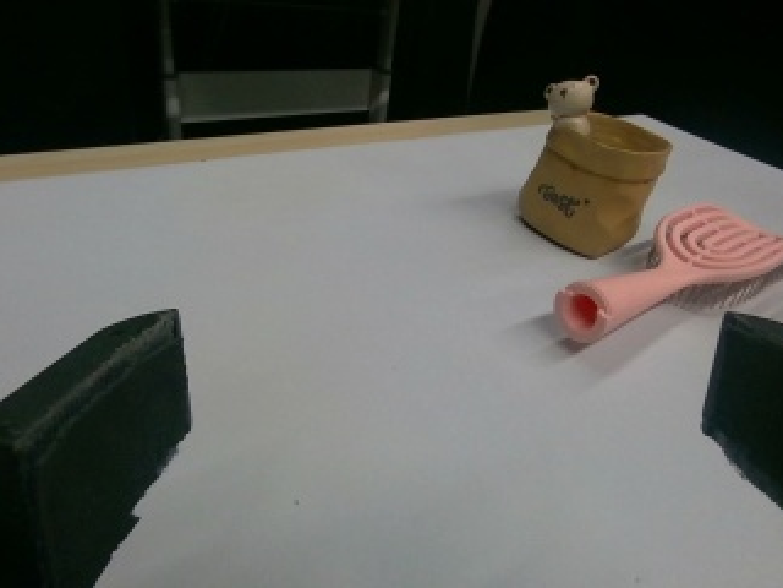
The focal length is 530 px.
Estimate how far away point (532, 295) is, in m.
0.32
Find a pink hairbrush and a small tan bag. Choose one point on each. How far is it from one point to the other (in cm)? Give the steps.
Pink hairbrush: at (681, 268), depth ≈ 31.6 cm
Small tan bag: at (595, 182), depth ≈ 33.5 cm
Gap in the image plane ≈ 7.1 cm
Depth gap = 33.5 - 31.6 = 1.9 cm
Distance = sqrt(gap in the image plane^2 + depth gap^2) = sqrt(7.1^2 + 1.9^2) = 7.3 cm
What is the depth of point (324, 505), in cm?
18.6
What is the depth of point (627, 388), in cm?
26.2
